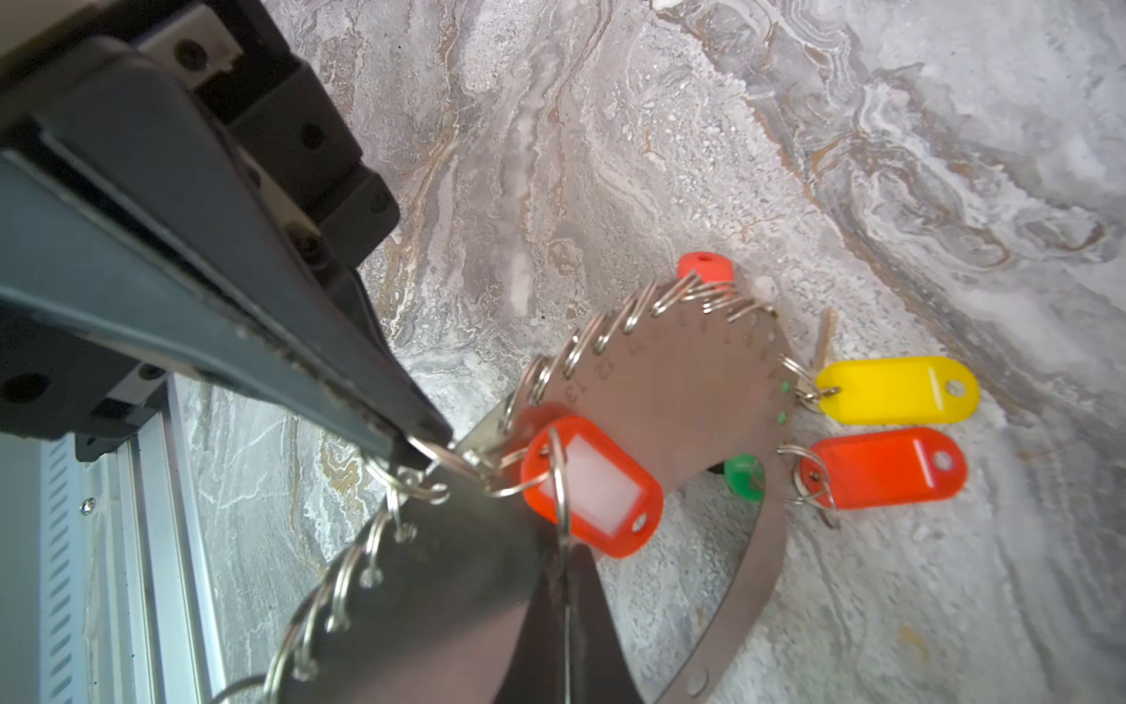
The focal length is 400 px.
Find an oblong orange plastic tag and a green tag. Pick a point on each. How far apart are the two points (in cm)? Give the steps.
Oblong orange plastic tag: pixel (616, 500), depth ≈ 9.8 cm
Green tag: pixel (745, 473), depth ≈ 13.7 cm
Gap in the image plane ≈ 5.0 cm
Depth gap = 13.7 - 9.8 = 3.9 cm
Distance = √(gap in the image plane² + depth gap²) = √(5.0² + 3.9²) = 6.3 cm
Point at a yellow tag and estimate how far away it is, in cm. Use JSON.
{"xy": [912, 389], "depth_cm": 13.6}
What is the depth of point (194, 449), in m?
0.25
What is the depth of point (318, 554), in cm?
19.9
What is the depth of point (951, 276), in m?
0.15
